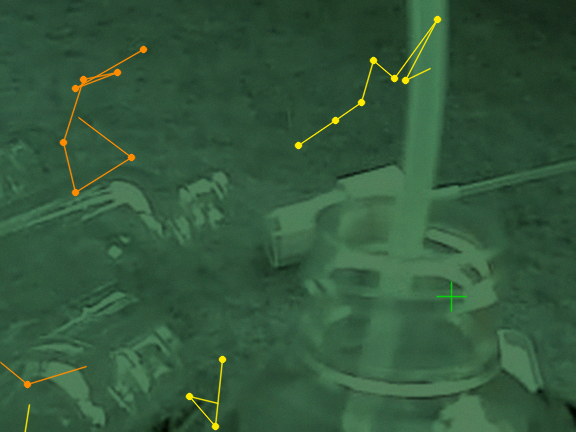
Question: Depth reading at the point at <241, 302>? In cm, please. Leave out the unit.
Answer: 27.0

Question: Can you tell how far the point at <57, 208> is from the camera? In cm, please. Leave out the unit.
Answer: 29.6

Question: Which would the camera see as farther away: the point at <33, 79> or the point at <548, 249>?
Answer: point at <33, 79>

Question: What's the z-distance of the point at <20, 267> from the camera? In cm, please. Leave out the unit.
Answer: 27.8

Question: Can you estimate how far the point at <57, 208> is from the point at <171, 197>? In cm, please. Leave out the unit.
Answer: 3.3

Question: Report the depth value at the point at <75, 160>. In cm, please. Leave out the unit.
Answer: 31.3

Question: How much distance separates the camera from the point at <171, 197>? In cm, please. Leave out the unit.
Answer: 30.1

